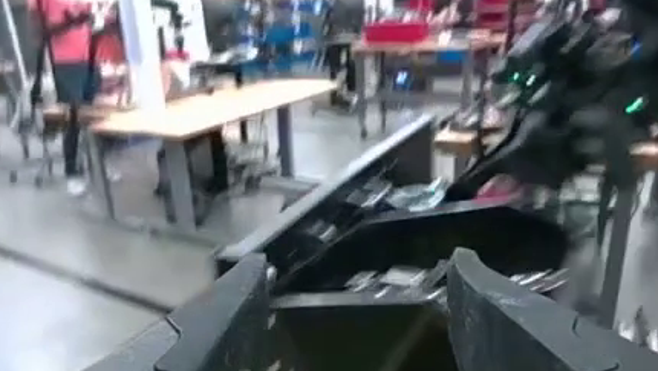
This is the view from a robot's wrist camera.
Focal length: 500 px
I'd like the distance from the camera to the surface at 348,31. [m]
=> 4.66 metres
Roughly how far is the surface at 348,31 from the surface at 560,170 in the actual scene? [m]
=> 4.53 metres
Camera distance of the surface at 83,296? [m]
=> 2.38 metres
how far away is the surface at 469,37 from the camera in this shot
[m]
=> 3.93 metres
Out of the surface at 75,186 and the surface at 560,170, which one is the farther away?
=> the surface at 75,186
Judging from the image, how far is the surface at 75,186 from the surface at 5,46? [m]
=> 1.47 metres
depth from camera for the surface at 5,46
[m]
=> 4.10 metres
please estimate depth for the surface at 155,118
[m]
=> 2.78 metres
